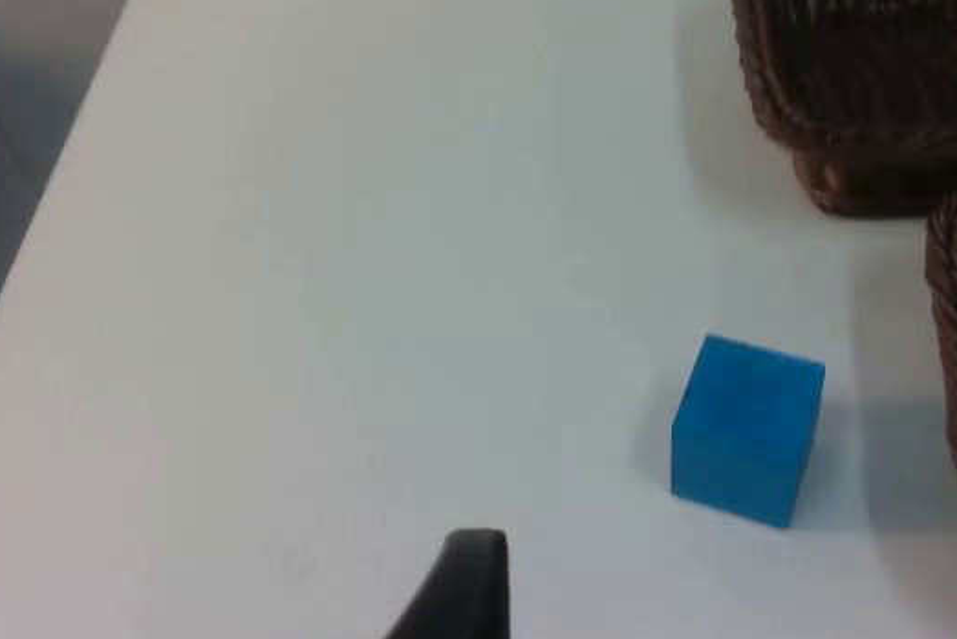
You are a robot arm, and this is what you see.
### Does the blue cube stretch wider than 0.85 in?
yes

